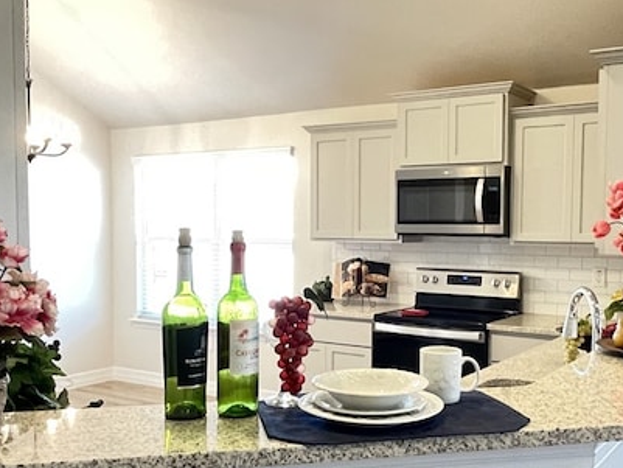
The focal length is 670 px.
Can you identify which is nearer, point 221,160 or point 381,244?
point 381,244

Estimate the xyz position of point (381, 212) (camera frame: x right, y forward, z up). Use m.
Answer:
(0.50, 4.74, 0.15)

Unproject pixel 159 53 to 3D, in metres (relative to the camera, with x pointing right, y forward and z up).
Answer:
(-1.15, 5.27, 1.36)

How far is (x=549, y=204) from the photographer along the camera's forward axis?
4022mm

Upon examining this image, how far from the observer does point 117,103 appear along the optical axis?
20.4 ft

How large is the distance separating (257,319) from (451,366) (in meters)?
0.42

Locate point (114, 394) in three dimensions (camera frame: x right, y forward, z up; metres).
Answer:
(-1.77, 6.11, -1.44)

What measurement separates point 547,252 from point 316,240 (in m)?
1.73

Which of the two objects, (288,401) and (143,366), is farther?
(143,366)

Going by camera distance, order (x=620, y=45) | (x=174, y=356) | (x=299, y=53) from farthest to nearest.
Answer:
1. (x=299, y=53)
2. (x=620, y=45)
3. (x=174, y=356)

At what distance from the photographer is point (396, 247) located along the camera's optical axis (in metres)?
5.05

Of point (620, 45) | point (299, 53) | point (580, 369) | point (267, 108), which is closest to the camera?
point (580, 369)

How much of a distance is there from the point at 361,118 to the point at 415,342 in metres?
1.89

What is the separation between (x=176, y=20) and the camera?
4.81 m

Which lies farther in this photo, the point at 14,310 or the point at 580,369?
the point at 580,369

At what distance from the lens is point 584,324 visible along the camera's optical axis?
2454 mm

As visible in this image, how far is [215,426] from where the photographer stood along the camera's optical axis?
120cm

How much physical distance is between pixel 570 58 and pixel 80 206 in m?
4.48

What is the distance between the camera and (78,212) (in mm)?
6401

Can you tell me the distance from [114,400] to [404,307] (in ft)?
8.99

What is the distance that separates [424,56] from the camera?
4.38m

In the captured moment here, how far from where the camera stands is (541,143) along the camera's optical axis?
4029mm

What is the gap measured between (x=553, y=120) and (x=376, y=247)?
170 cm
